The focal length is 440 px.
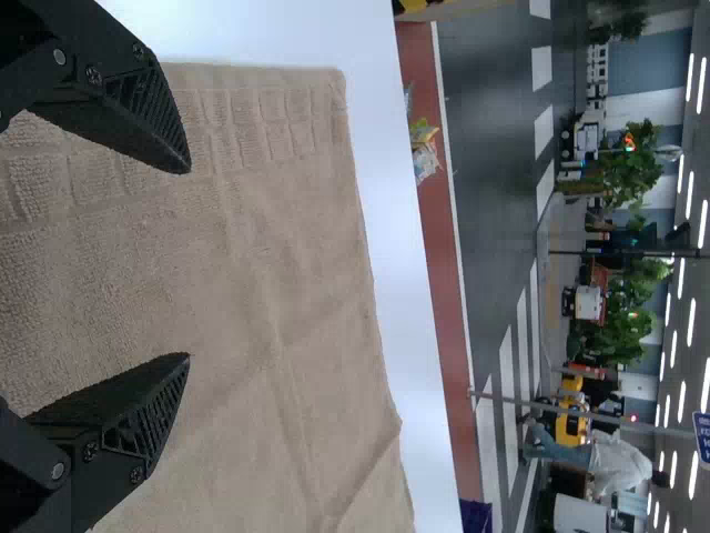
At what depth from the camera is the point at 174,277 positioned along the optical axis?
0.260m

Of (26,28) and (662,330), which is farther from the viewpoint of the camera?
(662,330)

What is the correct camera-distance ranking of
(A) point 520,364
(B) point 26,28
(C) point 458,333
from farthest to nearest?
(A) point 520,364 > (C) point 458,333 > (B) point 26,28

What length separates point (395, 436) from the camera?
539mm

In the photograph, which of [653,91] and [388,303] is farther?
[653,91]

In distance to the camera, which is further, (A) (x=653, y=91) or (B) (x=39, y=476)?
(A) (x=653, y=91)

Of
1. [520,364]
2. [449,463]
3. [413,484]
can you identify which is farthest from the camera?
[520,364]

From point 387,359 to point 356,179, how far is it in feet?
0.709

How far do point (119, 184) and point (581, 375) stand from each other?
931.4 centimetres

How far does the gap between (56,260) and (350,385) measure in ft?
0.989

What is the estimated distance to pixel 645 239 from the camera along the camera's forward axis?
6.526 m

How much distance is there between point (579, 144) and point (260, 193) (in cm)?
941.5

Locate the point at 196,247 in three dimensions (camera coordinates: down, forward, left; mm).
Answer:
(-10, 274, 99)

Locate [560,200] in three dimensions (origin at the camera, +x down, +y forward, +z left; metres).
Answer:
(-1.119, 7.850, -3.739)

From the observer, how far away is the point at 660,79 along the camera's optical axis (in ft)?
34.307

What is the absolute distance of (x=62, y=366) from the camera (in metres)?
0.208

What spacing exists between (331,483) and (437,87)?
9.332 ft

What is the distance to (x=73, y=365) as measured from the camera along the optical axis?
0.212 m

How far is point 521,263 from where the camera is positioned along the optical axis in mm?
5503

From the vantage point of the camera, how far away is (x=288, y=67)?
1.136 feet

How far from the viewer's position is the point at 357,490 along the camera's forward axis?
460 millimetres

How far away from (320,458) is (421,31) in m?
2.716

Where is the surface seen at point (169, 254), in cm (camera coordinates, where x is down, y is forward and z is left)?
(-0.4, 25.7, 10.9)
